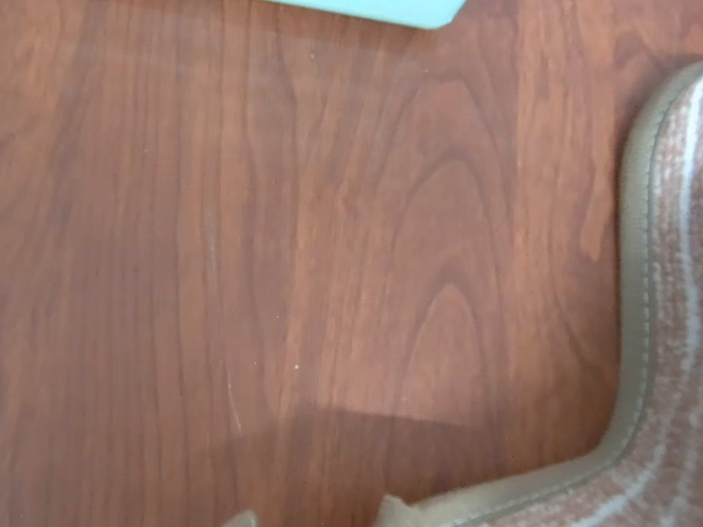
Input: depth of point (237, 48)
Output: approximately 15.2 centimeters
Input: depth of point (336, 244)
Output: approximately 14.8 centimeters
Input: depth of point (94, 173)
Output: approximately 13.1 centimeters
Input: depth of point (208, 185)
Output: approximately 14.0 centimeters
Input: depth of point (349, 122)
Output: approximately 15.7 centimeters
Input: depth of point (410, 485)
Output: approximately 14.0 centimeters
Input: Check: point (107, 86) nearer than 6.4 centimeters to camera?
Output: no
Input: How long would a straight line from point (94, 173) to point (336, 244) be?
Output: approximately 7.4 centimeters
